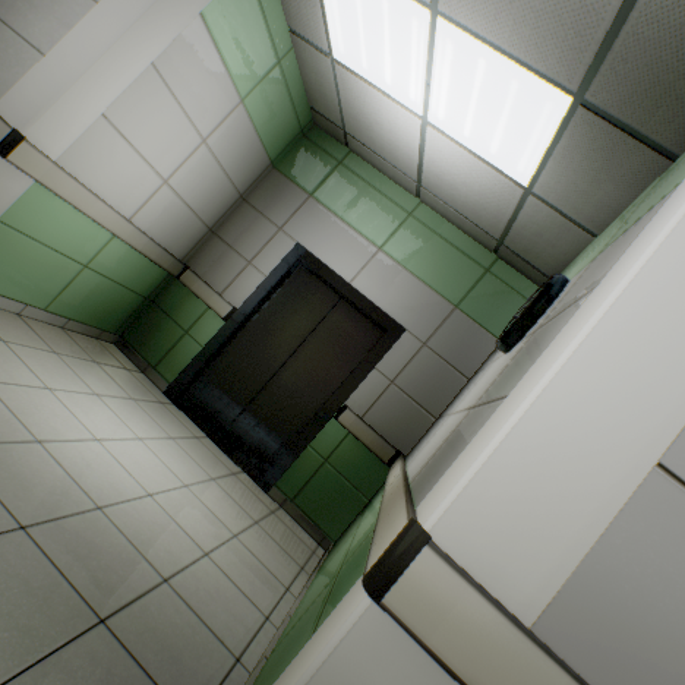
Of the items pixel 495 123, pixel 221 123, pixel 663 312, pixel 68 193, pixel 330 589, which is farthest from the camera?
pixel 221 123

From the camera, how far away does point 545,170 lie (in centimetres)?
318

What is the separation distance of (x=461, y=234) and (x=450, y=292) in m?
0.63

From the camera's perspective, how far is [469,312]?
4686 millimetres

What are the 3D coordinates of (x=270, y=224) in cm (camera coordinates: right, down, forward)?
(-79, -130, 512)

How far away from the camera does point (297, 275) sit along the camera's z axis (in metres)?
5.09

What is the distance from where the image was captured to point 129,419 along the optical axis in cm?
366

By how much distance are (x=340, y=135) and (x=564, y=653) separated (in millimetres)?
4987

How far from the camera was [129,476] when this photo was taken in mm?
2909

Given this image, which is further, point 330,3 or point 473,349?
point 473,349

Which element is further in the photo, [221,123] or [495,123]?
[221,123]

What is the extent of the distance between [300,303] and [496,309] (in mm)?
2026

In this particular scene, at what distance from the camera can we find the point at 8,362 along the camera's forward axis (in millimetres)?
3005

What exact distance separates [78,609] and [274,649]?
2.98ft

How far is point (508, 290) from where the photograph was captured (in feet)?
15.4

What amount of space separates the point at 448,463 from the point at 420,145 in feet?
10.7

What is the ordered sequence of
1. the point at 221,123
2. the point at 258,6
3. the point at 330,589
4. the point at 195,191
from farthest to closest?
the point at 195,191
the point at 221,123
the point at 258,6
the point at 330,589

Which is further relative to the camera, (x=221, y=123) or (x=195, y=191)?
(x=195, y=191)

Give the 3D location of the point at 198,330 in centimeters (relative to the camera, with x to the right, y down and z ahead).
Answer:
(-153, -14, 499)

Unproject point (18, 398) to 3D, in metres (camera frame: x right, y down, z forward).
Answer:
(-1.86, 0.32, 2.73)

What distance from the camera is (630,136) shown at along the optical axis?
248cm

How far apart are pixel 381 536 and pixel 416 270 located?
12.4 feet

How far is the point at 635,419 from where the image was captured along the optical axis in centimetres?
106
